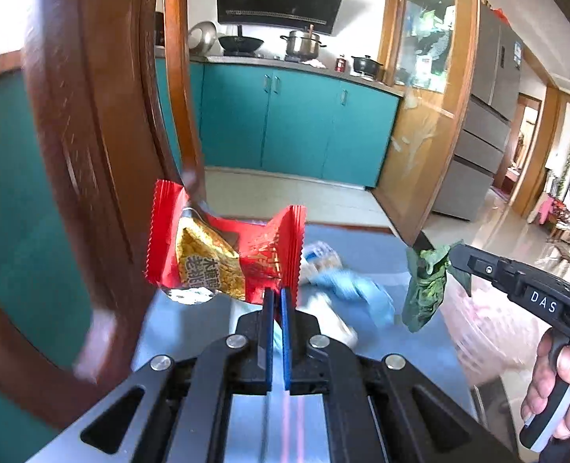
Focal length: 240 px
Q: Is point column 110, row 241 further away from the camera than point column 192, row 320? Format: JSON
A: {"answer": false}
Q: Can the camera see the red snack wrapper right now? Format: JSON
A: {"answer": true}
